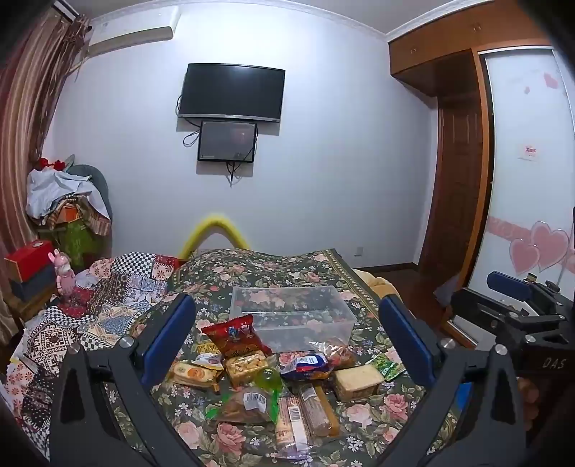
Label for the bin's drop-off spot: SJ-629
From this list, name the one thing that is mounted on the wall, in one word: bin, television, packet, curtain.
Television

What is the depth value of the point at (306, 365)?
10.7 in

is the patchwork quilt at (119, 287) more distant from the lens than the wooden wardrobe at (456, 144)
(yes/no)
no

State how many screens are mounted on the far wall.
Two screens

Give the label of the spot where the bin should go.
The bin should go to the spot labelled SJ-629.

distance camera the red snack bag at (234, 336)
13.0 in

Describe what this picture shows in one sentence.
A gripper's dark jaws reach toward a bed with a floral cover, where assorted food packets lie around a clear plastic bin, in a room with white walls and screens mounted on the far wall.

